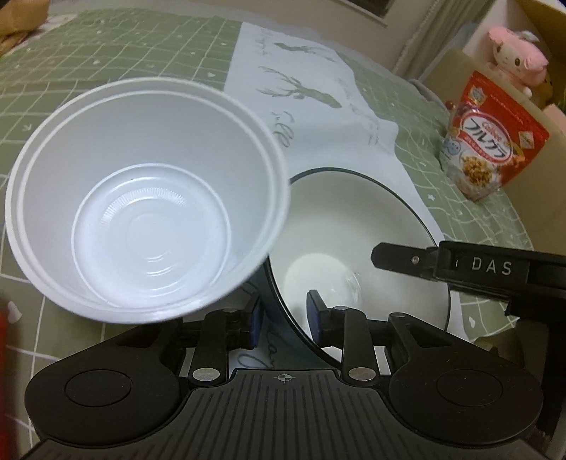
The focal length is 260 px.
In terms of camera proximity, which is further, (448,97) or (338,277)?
(448,97)

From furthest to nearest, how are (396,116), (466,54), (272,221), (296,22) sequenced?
(296,22)
(466,54)
(396,116)
(272,221)

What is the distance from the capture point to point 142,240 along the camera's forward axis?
15.9 centimetres

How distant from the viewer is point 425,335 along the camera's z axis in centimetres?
7.5

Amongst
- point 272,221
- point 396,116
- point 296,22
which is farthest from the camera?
point 296,22

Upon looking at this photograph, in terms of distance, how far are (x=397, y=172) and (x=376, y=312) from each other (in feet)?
0.824

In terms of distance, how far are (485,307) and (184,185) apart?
1.258 ft

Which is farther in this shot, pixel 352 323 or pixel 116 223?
pixel 116 223

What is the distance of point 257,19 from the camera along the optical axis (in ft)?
2.278

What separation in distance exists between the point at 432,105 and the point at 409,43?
1142 millimetres

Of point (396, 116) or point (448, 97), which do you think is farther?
point (448, 97)

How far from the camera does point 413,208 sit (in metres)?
0.320

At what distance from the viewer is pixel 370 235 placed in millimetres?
197

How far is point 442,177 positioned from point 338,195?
37.5cm

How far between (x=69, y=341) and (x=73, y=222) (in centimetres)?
7.6

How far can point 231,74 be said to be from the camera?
0.356 meters

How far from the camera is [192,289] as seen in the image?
152 mm

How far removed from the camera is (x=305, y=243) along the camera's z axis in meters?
0.191

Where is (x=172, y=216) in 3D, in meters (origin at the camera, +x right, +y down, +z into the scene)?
(-0.079, -0.012, 0.174)

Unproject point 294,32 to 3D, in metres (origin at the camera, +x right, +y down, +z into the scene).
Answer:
(0.036, -0.690, 0.713)

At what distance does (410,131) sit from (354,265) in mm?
413

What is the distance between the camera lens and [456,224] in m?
0.356

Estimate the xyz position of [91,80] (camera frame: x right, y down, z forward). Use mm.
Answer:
(-258, -203, 236)
